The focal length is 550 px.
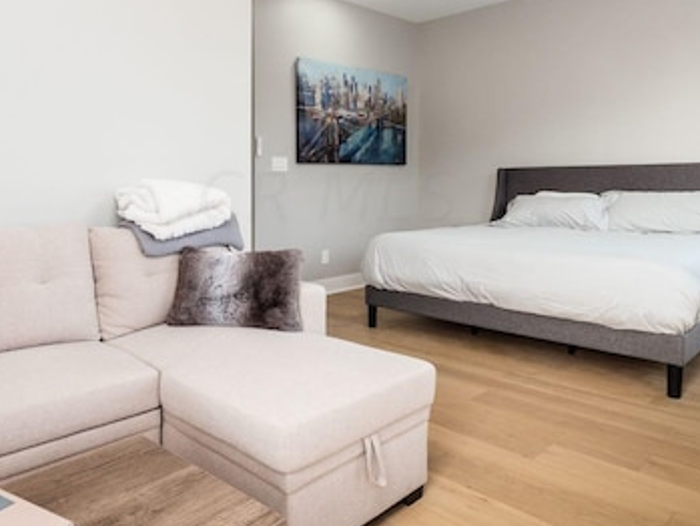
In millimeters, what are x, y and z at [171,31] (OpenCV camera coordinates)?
(-853, -1110, 2472)

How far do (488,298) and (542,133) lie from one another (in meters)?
2.34

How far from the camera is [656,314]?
2.67 metres

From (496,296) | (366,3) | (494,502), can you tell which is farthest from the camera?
(366,3)

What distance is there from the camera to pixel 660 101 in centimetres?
425

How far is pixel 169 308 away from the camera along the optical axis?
2225mm

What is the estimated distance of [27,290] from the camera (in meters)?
1.90

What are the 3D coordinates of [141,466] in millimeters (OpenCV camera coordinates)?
(-453, 429, 1236)

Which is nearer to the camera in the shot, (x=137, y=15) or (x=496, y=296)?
(x=137, y=15)

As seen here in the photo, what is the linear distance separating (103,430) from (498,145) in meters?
4.48

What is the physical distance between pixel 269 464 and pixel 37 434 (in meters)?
0.64

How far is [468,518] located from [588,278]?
1.55 metres

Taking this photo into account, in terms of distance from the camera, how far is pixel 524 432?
239cm

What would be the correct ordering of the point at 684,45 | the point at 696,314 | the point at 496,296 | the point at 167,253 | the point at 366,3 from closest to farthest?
the point at 167,253
the point at 696,314
the point at 496,296
the point at 684,45
the point at 366,3

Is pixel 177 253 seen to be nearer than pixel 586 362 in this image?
Yes

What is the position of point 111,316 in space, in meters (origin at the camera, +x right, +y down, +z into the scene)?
(-0.91, 0.19, 2.09)

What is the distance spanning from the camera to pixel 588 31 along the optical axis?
452 cm

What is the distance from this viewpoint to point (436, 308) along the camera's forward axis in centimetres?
356

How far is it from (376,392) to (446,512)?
20.0 inches

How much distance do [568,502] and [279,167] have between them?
3260 mm

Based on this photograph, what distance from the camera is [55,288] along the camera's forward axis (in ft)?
6.44

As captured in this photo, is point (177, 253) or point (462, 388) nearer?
point (177, 253)

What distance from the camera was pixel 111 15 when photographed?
2269 millimetres
